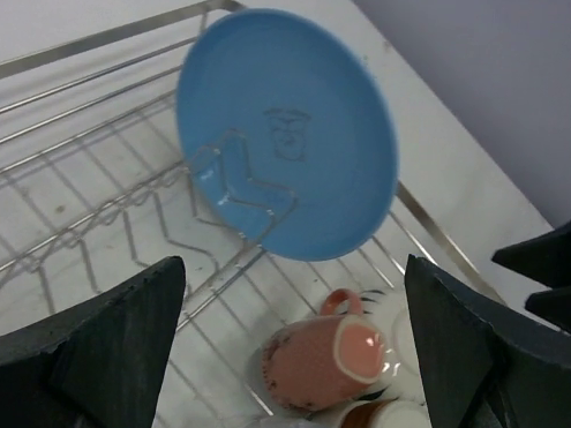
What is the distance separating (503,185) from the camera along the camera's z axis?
673 mm

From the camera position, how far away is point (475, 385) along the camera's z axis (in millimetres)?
84

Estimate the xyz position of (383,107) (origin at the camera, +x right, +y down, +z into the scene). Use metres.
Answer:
(0.062, -0.067, 0.280)

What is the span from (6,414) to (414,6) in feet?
2.452

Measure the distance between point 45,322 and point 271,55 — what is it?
26.7cm

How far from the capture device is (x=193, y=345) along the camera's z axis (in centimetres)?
36.5

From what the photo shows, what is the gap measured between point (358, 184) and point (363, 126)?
0.048 m

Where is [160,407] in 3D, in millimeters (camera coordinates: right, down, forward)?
(-92, 143, 338)

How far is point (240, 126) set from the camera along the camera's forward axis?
37.1cm

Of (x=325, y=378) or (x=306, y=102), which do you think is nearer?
(x=325, y=378)

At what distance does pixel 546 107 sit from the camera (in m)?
0.644

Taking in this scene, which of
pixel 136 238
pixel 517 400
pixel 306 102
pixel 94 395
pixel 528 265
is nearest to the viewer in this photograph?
pixel 517 400

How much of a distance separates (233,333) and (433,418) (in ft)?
0.938

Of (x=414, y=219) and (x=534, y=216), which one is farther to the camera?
(x=534, y=216)

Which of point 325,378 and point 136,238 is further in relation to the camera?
point 136,238

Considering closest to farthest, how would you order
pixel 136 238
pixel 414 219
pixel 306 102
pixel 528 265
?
pixel 306 102, pixel 136 238, pixel 528 265, pixel 414 219

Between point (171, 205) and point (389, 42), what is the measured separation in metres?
0.509

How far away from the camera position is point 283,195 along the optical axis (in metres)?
0.381

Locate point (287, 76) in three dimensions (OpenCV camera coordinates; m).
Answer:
(0.002, -0.100, 0.327)

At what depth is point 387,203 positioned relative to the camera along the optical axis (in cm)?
31.0

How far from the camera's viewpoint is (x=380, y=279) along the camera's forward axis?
1.579ft

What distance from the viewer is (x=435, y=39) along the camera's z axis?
68.9 cm

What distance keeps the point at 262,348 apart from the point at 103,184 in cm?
19.4
